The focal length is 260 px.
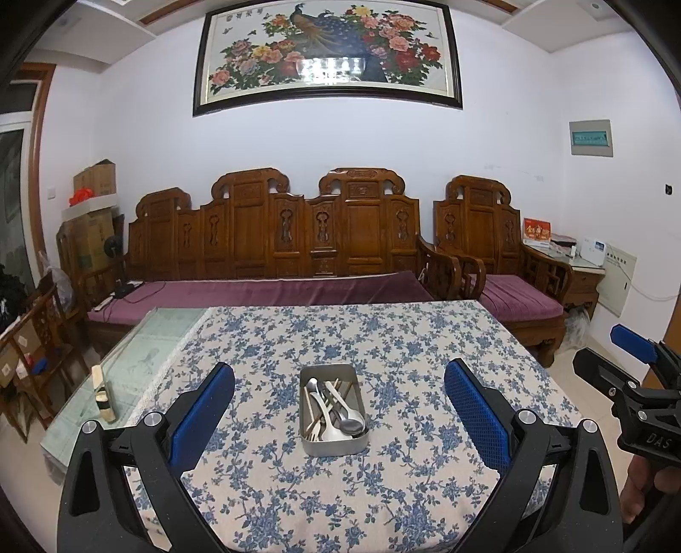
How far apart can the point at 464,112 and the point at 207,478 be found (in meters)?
2.116

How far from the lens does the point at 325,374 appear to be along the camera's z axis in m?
0.580

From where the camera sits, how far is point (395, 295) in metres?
1.290

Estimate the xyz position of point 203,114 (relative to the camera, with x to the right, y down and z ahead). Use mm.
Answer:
(-922, -1186, 1297)

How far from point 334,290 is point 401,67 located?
1508mm

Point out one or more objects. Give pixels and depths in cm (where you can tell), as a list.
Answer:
- carved wooden sofa [297, 238]: 154.7 cm
- armchair [503, 264]: 156.2 cm
- floral tablecloth [383, 340]: 75.2 cm
- metal tray [313, 447]: 38.6 cm
- uncovered glass strip [127, 369]

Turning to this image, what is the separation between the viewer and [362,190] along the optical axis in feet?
4.944

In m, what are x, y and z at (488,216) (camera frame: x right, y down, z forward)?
(1.010, -0.494, 1.525)

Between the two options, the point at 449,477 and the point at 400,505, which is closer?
the point at 400,505

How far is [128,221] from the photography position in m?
1.532

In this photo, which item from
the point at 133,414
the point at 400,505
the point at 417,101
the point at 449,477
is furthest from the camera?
the point at 417,101

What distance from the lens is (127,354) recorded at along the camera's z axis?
2.059ft

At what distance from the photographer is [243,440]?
1.396 ft

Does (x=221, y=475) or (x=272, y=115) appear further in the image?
(x=272, y=115)

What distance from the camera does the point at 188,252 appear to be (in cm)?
154.5

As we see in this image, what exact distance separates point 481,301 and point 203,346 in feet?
3.875

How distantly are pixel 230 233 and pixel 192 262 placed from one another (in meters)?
0.340

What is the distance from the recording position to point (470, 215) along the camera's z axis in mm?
1528
